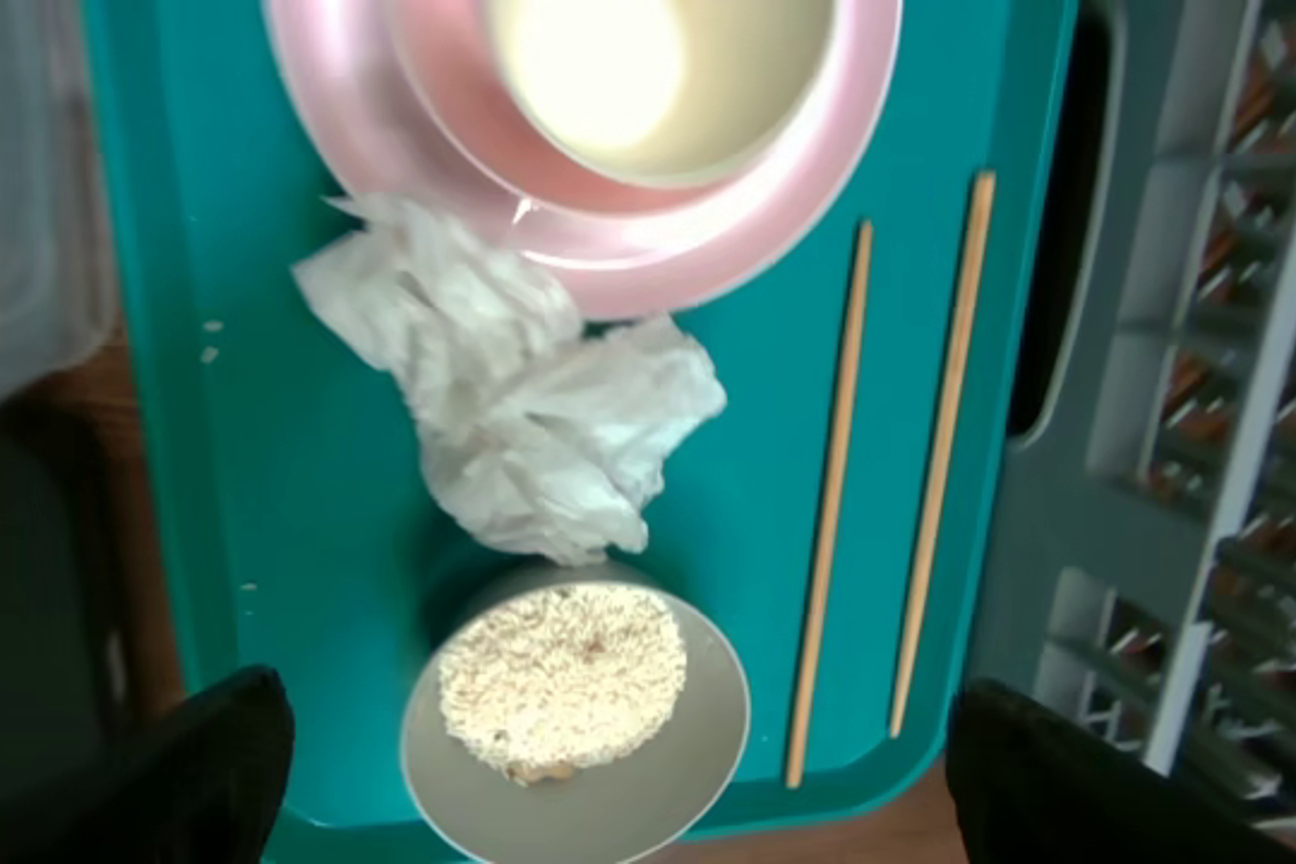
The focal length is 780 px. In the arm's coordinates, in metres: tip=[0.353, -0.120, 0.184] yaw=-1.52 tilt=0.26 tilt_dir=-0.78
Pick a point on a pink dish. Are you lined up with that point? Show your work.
Pink dish: at (639, 265)
Where the gripper would land: (526, 417)
Gap right in the image ≈ 0.041 m
Gap up in the image ≈ 0.041 m
Image right, in the arm's axes = (cos(yaw), sin(yaw)) = (cos(-1.52), sin(-1.52)) = (0.051, -0.999)
Image up, in the arm's axes = (-sin(yaw), cos(yaw)) = (0.999, 0.051)
Move = gap right × image right + gap up × image up = 0.041 × (0.051, -0.999) + 0.041 × (0.999, 0.051) = (0.043, -0.039) m
Goal = tip + move = (0.353, -0.120) + (0.043, -0.039) = (0.396, -0.159) m
Length of the move = √(0.043² + (-0.039)²) = 0.058 m
Lined up (within 0.02 m)? 0.058 ≥ 0.02, so no
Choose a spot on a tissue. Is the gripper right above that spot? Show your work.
Tissue: at (555, 411)
Where the gripper would land: (526, 417)
Gap right in the image ≈ 0.008 m
Gap up in the image ≈ 0.002 m
Image right, in the arm's axes = (cos(yaw), sin(yaw)) = (cos(-1.52), sin(-1.52)) = (0.051, -0.999)
Image up, in the arm's axes = (-sin(yaw), cos(yaw)) = (0.999, 0.051)
Move = gap right × image right + gap up × image up = 0.008 × (0.051, -0.999) + 0.002 × (0.999, 0.051) = (0.002, -0.008) m
Goal = tip + move = (0.353, -0.120) + (0.002, -0.008) = (0.355, -0.128) m
Length of the move = √(0.002² + (-0.008)²) = 0.008 m
Lined up (within 0.02 m)? 0.008 < 0.02, so yes
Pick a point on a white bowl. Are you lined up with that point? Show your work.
White bowl: at (661, 85)
Where the gripper would land: (526, 417)
Gap right in the image ≈ 0.048 m
Gap up in the image ≈ 0.098 m
Image right, in the arm's axes = (cos(yaw), sin(yaw)) = (cos(-1.52), sin(-1.52)) = (0.051, -0.999)
Image up, in the arm's axes = (-sin(yaw), cos(yaw)) = (0.999, 0.051)
Move = gap right × image right + gap up × image up = 0.048 × (0.051, -0.999) + 0.098 × (0.999, 0.051) = (0.100, -0.043) m
Goal = tip + move = (0.353, -0.120) + (0.100, -0.043) = (0.453, -0.163) m
Length of the move = √(0.100² + (-0.043)²) = 0.109 m
Lined up (within 0.02 m)? 0.109 ≥ 0.02, so no
